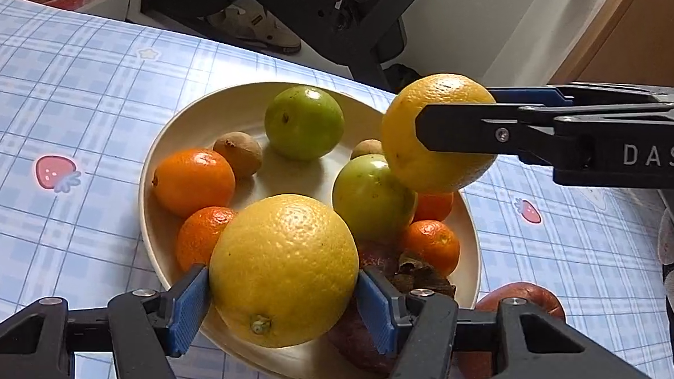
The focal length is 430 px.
Robot gripper fingers open to 0.9 in: is the large yellow lemon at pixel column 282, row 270 narrow enough to fit between them?
[A] Yes
[B] No
B
The location of the cream round plate at pixel column 313, row 363: how do I move the large yellow lemon at pixel column 282, row 270 there, using the camera's left/right, up/down and forward/back?
[A] right by 0.5 in / up by 2.2 in / forward by 2.0 in
[B] right by 0.5 in / down by 2.2 in / forward by 2.0 in
B
